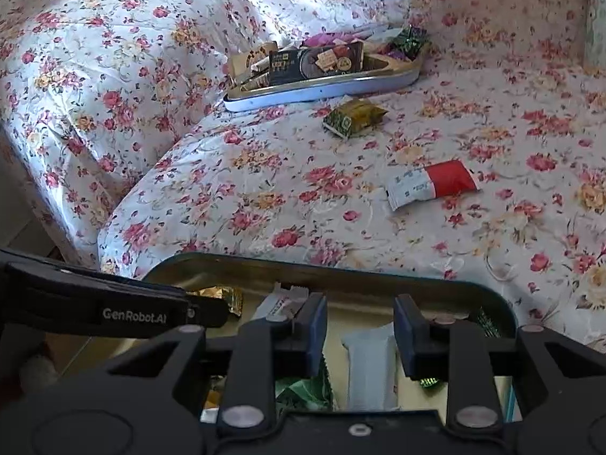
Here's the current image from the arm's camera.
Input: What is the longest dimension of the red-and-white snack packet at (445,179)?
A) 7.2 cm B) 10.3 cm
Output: A)
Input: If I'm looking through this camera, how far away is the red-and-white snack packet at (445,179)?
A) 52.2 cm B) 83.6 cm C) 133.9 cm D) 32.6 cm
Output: D)
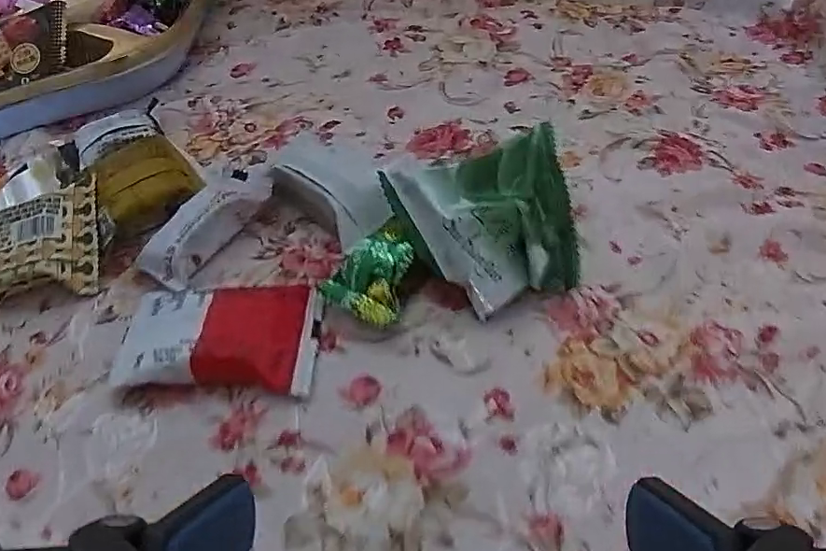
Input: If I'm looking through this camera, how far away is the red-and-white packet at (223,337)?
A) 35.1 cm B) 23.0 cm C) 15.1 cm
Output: B)
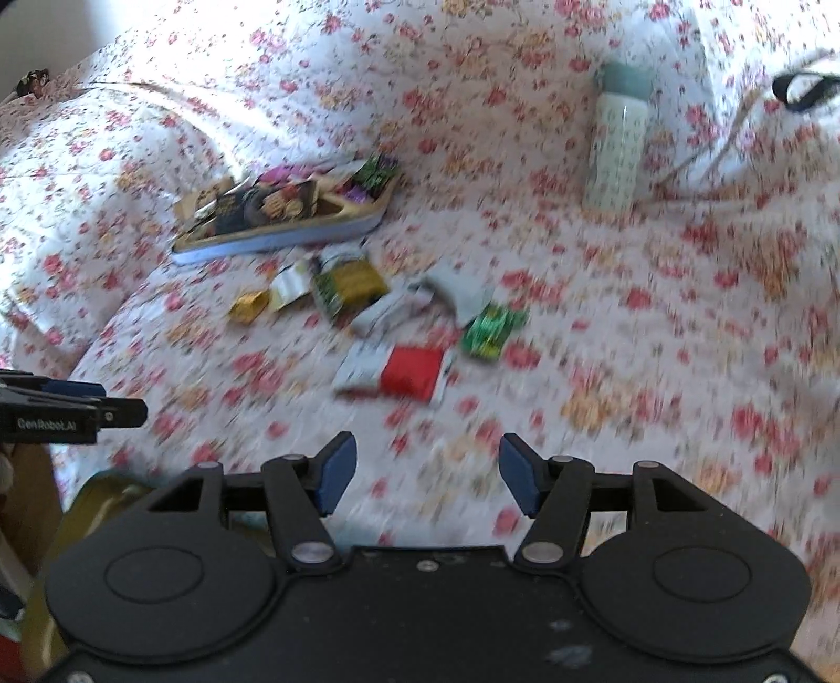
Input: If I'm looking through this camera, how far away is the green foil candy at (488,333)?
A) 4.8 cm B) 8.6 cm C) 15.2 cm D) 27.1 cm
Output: D)
